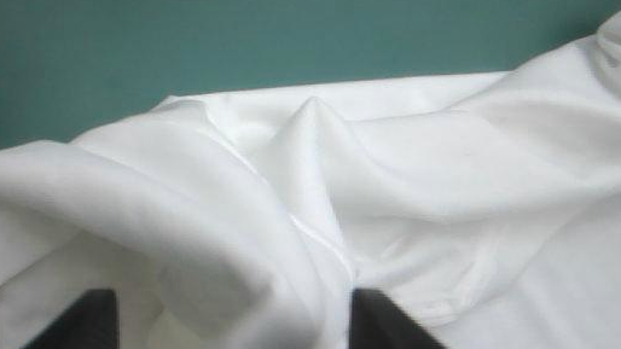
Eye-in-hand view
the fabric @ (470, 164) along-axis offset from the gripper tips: 13.1 centimetres
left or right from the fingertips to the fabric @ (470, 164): right
